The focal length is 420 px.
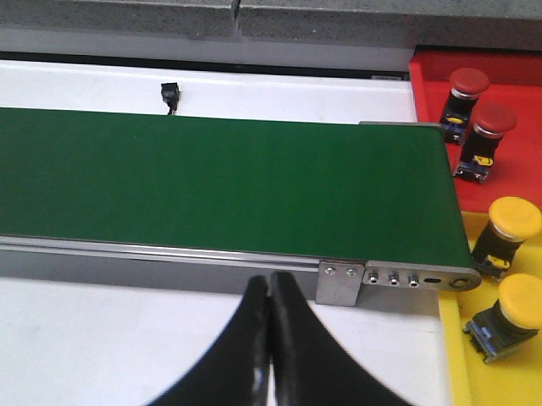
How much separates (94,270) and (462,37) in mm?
463

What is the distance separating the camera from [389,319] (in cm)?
34.6

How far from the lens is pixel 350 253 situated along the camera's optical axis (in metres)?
0.308

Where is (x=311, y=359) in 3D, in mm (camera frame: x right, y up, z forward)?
(7, -29, 72)

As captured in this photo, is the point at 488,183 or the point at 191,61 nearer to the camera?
the point at 488,183

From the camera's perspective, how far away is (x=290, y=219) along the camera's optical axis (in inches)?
12.95

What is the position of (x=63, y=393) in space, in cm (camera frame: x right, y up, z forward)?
(-15.5, -15.2, 31.8)

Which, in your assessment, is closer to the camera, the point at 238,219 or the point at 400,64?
the point at 238,219

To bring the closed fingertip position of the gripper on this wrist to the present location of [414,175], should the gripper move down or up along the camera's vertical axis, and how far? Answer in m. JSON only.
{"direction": "up", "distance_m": 0.047}

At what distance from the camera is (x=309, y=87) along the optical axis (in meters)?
0.545

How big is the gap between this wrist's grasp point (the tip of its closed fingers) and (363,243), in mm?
208

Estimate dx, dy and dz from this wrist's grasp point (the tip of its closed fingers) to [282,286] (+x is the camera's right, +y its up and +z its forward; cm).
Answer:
(0.0, 0.9, -1.4)

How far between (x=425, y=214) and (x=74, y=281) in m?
0.306

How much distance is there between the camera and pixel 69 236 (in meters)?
0.324

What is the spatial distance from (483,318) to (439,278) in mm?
47

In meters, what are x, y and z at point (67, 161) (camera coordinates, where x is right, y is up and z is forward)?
(-0.180, 0.029, 0.375)

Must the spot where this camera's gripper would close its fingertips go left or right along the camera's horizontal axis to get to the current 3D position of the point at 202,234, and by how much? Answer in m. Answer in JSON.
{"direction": "left", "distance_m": 0.054}

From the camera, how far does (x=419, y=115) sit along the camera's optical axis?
45.9 cm

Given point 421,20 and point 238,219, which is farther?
point 421,20

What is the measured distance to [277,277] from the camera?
0.111 meters

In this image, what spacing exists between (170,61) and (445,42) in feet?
1.160

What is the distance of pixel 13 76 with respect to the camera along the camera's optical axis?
22.81 inches

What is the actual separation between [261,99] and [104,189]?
0.250m

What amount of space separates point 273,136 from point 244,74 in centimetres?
21.1

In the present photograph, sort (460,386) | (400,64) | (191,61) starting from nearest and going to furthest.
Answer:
(460,386), (400,64), (191,61)

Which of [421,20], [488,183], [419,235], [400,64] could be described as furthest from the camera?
[400,64]

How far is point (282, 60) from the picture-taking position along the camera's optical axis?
55.5cm
